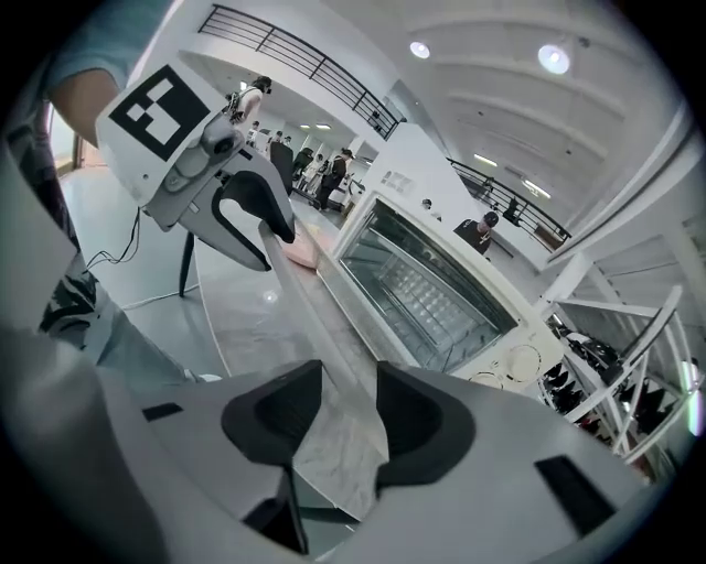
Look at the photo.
Operator: Estimate how far from the lens the spot at <496, 206> is. A rough figure will do.
Robot: 3.73 metres.
Operator: How far does the camera sit from the spot at <297, 355>? A rough figure will do.
Robot: 0.24 metres.
Operator: Depth to the spot at <271, 232>, please. A rough figure will do.
Robot: 0.18 metres.
Operator: What depth does the camera see the spot at <441, 262> at? A rough figure will do.
Robot: 0.25 metres.
Operator: What's the depth to the spot at <215, 228>? A rough figure will do.
Robot: 0.12 metres.
